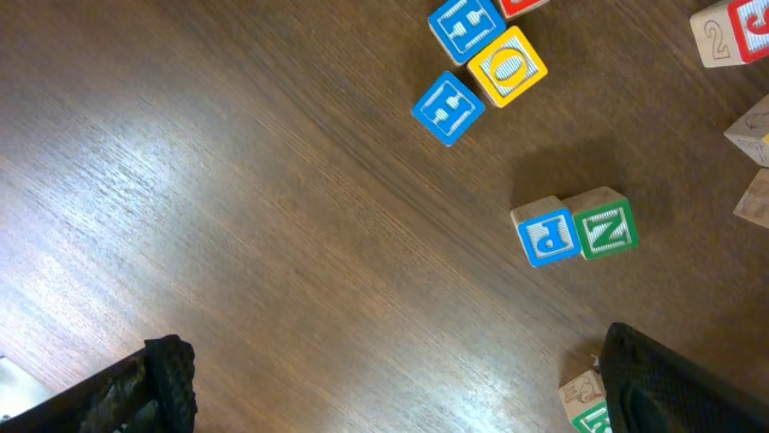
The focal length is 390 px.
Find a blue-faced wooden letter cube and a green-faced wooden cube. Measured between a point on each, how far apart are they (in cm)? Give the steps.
Blue-faced wooden letter cube: pixel (449, 107), depth ≈ 21.5 cm
Green-faced wooden cube: pixel (598, 208), depth ≈ 21.8 cm
Offset in the image plane ≈ 10.1 cm
Depth offset = 21.8 - 21.5 = 0.3 cm
Distance = √(offset in the image plane² + depth offset²) = √(10.1² + 0.3²) = 10.1 cm
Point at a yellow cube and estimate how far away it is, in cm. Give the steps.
Position in the image: (508, 67)
Edge pixels: (482, 86), (533, 48)
Size in pixels = √((533 - 482)² + (86 - 48)²) = 64 px
Real size ≈ 3.1 cm
Distance from the camera = focal length × real size / size in pixels = 390 × 3.1 / 64 = 18.9 cm
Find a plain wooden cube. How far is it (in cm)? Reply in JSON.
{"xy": [746, 132], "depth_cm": 20.8}
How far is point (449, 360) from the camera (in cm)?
29.8
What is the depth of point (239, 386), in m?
0.343
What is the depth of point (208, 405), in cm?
35.6
